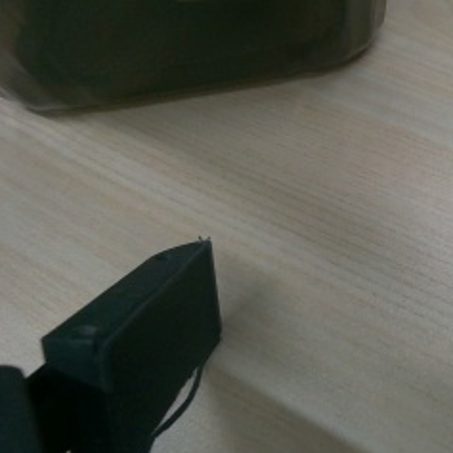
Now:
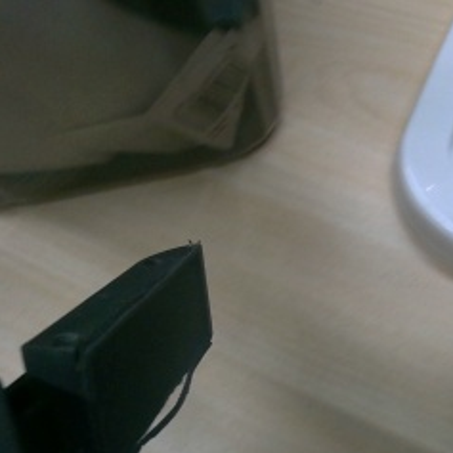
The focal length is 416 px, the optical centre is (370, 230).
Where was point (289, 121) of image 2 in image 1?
[383, 36]
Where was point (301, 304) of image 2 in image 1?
[413, 229]
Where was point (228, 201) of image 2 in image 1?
[320, 116]
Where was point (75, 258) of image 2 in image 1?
[149, 169]
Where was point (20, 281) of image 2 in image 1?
[87, 190]
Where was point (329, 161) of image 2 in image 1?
[433, 79]
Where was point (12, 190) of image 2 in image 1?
[79, 89]
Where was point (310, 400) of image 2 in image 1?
[433, 335]
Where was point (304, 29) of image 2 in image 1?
out of view
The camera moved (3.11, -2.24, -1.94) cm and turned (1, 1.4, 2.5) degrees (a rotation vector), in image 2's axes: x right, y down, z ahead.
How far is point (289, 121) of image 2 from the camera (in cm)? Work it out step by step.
In image 1: (383, 36)
Lens distortion: small
Corrected for the turn = (383, 36) rotated by (-1, -1.4, -2.5) degrees = (365, 45)
Disparity in x = 365 − 289 = 76 px
Pixels from centre = 365 − 370 = -5 px
Depth = (focal length × move right − pixels from centre × move ahead) ÷ disparity = (416 × 3.11 − (-5) × (-1.94)) ÷ 76 = (1293.76 − 9.7) ÷ 76 = 1284.06 ÷ 76 = 16.9 cm
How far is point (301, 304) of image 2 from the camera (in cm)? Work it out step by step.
In image 1: (413, 229)
Lens distortion: small
Corrected for the turn = (413, 229) rotated by (-1, -1.4, -2.5) degrees = (403, 235)
Disparity in x = 403 − 301 = 102 px
Pixels from centre = 403 − 370 = 33 px
Depth = (focal length × move right − pixels from centre × move ahead) ÷ disparity = (416 × 3.11 − 33 × (-1.94)) ÷ 102 = (1293.76 − (-64.02)) ÷ 102 = 1357.78 ÷ 102 = 13.3 cm
